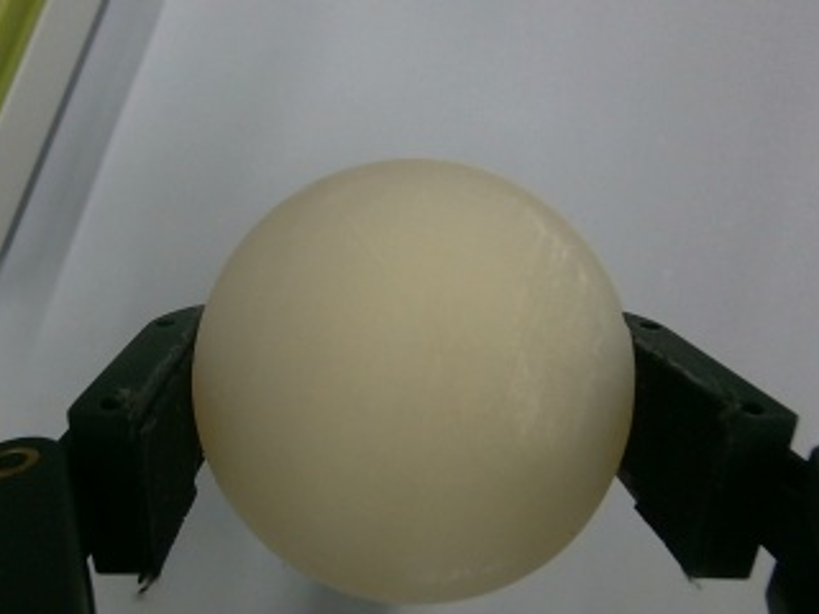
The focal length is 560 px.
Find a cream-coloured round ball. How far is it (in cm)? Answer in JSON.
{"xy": [413, 374], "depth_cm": 7.4}
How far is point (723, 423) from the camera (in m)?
0.07
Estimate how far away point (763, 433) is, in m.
0.07
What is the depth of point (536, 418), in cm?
7.3
